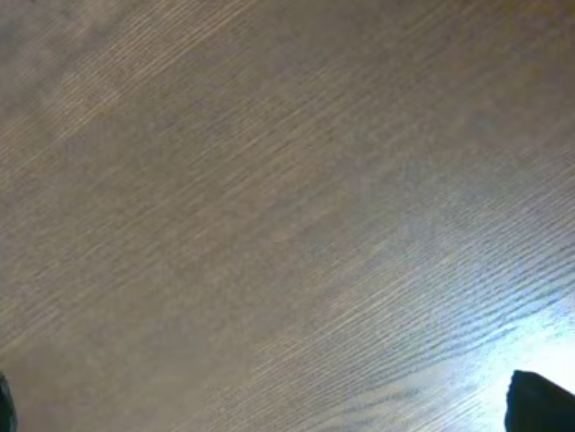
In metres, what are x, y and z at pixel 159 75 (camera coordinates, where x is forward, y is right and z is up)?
(0.319, -0.086, 0.094)

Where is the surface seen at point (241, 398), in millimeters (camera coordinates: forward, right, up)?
(325, -32, -123)

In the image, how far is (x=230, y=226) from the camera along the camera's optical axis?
32.2 centimetres

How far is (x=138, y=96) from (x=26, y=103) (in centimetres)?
7.8

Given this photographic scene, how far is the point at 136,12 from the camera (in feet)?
1.044

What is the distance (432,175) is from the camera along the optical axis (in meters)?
0.324

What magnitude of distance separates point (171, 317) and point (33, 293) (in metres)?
0.098

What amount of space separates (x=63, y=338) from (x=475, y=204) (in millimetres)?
291

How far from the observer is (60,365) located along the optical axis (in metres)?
0.322

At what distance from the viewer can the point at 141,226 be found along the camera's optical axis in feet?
1.053

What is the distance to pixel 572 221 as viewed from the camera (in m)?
0.326

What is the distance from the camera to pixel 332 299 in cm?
32.4

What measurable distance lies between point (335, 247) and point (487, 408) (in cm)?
14.6

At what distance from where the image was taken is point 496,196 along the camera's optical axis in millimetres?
325

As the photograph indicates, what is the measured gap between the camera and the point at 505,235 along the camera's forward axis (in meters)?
0.325

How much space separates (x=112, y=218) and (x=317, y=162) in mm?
143

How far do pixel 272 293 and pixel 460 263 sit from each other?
12.4 cm

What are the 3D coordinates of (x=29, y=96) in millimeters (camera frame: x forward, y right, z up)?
(318, -177, 82)
